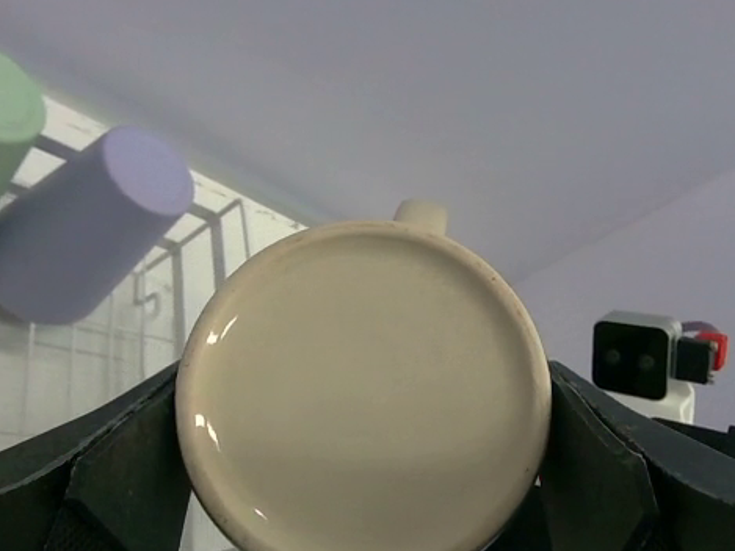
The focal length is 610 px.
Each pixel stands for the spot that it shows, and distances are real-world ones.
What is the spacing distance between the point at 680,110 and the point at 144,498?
0.863 meters

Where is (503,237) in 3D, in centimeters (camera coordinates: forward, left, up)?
(98.6, -22.2, 6.2)

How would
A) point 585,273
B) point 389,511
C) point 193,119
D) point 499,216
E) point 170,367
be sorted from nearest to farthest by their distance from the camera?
point 389,511
point 170,367
point 193,119
point 499,216
point 585,273

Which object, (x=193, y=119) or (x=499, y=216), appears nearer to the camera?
(x=193, y=119)

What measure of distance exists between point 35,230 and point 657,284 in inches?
35.01

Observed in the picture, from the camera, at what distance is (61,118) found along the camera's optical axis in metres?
0.563

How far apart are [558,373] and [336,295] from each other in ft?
0.160

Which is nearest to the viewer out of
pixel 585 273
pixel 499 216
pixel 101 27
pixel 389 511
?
pixel 389 511

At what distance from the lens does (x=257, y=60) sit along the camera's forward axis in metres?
0.622

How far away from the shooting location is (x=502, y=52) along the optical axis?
0.665 m

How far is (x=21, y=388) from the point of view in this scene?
0.419 meters

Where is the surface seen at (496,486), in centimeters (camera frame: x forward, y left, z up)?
(10.9, -2.4, -3.9)

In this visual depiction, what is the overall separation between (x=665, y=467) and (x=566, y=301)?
1027mm

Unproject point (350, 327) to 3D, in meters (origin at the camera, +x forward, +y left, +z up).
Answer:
(0.120, 0.003, -0.010)

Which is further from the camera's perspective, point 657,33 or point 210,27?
point 657,33

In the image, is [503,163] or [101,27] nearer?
[101,27]

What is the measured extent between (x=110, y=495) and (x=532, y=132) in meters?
0.760

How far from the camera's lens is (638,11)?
0.648m

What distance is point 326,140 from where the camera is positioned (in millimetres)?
734

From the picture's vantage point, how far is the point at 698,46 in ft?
2.303

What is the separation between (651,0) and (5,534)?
0.733 metres

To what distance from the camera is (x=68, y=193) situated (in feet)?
1.149

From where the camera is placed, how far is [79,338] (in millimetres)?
471
